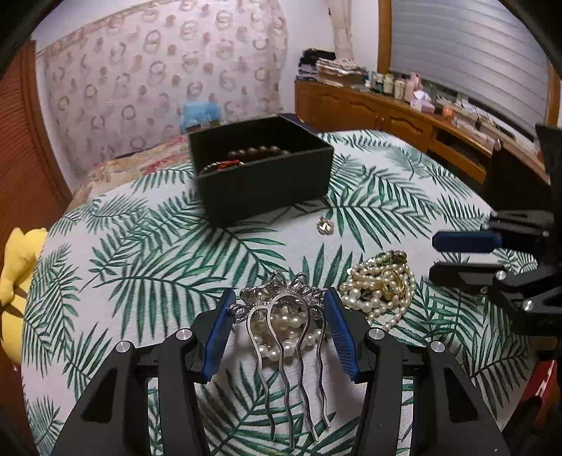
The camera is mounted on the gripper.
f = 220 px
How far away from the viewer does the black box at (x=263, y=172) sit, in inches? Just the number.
6.8

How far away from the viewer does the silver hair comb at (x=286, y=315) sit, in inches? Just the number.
4.7

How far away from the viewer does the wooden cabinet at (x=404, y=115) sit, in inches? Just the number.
39.2

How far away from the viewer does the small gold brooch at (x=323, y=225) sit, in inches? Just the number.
7.7

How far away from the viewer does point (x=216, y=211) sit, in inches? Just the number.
7.1

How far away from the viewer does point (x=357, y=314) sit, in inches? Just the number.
3.7

